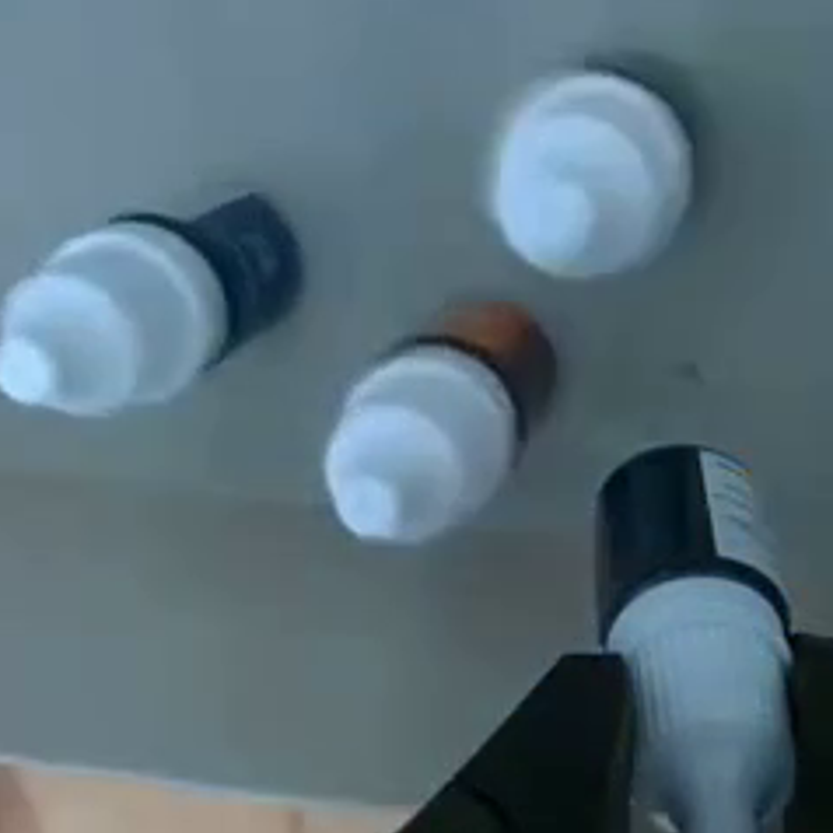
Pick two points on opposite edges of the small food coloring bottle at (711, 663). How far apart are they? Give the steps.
Actual size: about 1.4 cm
Edge pixels: (629, 666), (790, 662)
Size in pixels = sqrt((790 - 629)^2 + (666 - 662)^2) = 161 px
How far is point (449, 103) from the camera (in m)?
0.136
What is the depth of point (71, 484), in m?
0.162
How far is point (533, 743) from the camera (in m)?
0.080
